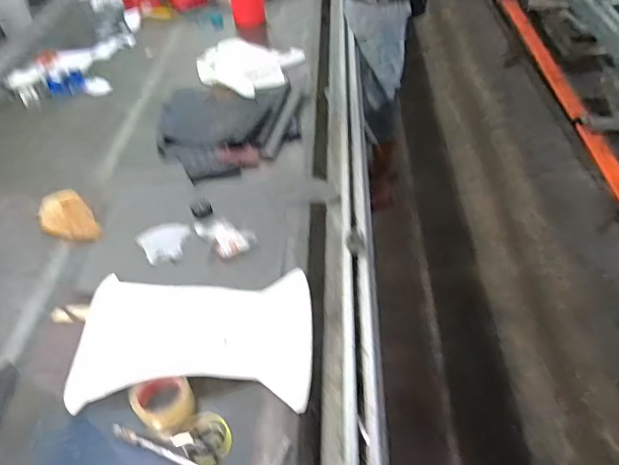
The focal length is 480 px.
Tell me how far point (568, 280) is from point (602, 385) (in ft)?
1.16

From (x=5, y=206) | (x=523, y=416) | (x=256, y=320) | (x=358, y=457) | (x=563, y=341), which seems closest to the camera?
(x=358, y=457)

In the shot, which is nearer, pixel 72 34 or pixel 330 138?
pixel 330 138

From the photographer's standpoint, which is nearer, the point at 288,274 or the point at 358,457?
the point at 358,457

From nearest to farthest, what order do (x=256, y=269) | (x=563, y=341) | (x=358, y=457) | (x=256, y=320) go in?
(x=358, y=457)
(x=256, y=320)
(x=256, y=269)
(x=563, y=341)

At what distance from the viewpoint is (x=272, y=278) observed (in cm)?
103.1

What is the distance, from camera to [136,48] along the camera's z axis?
1.81m

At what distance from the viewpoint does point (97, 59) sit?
1.75 metres

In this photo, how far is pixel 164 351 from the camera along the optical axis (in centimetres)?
86.0

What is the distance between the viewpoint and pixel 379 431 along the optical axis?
741 millimetres

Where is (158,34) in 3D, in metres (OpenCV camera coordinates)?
(-0.593, -0.759, 1.853)

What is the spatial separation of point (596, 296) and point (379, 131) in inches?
37.70

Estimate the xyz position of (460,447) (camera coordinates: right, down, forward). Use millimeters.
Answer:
(439, 639, 1425)

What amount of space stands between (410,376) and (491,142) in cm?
134.9

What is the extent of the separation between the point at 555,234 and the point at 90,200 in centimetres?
168.0

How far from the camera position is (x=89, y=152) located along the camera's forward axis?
4.400 ft

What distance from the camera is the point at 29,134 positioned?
1419 mm

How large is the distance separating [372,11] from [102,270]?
1.18 meters

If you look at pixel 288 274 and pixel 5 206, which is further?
pixel 5 206

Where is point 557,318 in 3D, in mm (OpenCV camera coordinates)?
(839, 302, 1719)

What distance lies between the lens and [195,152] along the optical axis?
4.258 ft

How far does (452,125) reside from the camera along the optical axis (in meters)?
2.50

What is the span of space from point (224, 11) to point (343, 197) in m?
1.22
